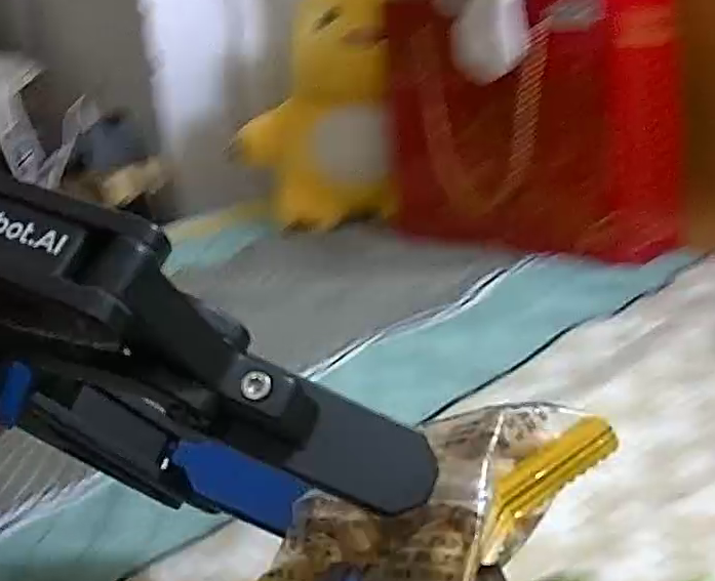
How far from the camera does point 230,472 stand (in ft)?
0.68

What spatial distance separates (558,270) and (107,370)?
0.40m

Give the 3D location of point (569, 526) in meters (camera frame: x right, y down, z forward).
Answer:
(0.072, 0.080, 0.240)

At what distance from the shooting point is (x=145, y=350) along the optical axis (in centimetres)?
12.7

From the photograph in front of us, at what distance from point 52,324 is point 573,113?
1.404 feet

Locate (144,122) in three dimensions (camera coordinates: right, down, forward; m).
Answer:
(-0.259, -0.208, 0.877)

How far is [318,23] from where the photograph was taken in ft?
2.05

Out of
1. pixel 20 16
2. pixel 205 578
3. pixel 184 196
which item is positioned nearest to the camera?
pixel 205 578

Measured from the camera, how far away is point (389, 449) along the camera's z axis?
5.56 inches

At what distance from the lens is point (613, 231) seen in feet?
1.60

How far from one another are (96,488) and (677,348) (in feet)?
0.94

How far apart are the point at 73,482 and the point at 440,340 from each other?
0.20m

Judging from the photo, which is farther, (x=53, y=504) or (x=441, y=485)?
(x=53, y=504)

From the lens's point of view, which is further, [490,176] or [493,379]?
[490,176]

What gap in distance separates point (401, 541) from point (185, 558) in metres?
0.15

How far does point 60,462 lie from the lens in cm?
33.4

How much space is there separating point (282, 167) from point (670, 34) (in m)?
0.35

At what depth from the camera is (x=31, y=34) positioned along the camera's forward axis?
1064 millimetres

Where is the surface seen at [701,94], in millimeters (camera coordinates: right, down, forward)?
(253, -153, 510)

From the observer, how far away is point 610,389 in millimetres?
319

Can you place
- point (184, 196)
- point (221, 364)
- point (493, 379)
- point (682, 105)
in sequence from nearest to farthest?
point (221, 364)
point (493, 379)
point (682, 105)
point (184, 196)

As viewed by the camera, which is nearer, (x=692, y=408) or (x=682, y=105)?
(x=692, y=408)

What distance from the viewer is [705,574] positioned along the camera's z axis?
20.4 centimetres
